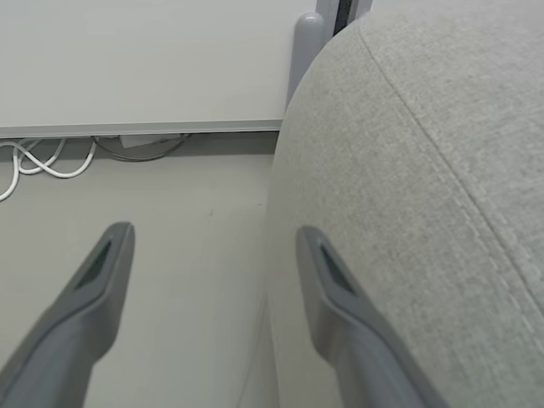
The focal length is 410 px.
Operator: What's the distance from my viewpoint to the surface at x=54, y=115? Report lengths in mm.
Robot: about 594 mm
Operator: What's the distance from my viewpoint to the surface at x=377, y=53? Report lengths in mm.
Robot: about 241 mm
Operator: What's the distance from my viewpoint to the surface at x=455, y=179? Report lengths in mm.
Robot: about 155 mm
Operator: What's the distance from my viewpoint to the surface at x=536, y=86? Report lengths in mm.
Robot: about 175 mm
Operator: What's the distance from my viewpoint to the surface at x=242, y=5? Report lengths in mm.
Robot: about 539 mm
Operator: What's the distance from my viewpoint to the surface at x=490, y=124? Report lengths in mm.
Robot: about 165 mm
